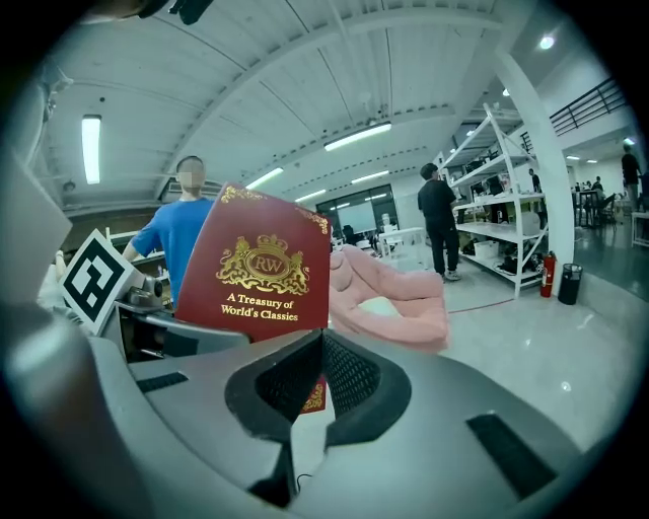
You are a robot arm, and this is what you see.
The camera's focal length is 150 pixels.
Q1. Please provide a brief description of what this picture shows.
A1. A grey gripper is positioned near a dark red book with gold lettering in a large indoor space containing a pink sofa, white shelving and several people.

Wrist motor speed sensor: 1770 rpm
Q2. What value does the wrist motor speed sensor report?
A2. 1770 rpm

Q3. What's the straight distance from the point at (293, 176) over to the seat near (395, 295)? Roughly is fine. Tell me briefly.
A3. Best guess: 4.3 m.

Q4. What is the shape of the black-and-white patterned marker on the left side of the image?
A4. The marker is square and appears tilted.

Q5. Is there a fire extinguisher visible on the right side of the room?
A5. Yes, a red fire extinguisher is visible on the floor there.

